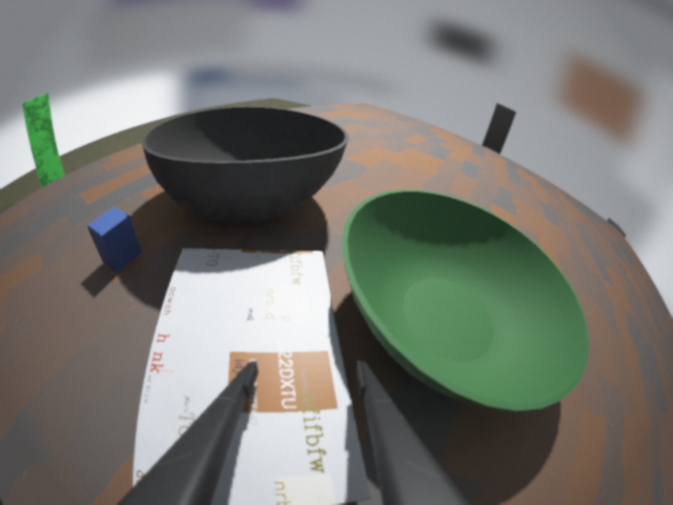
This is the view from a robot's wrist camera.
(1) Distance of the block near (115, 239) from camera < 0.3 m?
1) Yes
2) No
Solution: 1
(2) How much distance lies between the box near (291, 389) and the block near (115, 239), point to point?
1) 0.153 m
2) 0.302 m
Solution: 1
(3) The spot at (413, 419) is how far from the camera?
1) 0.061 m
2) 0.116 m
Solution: 2
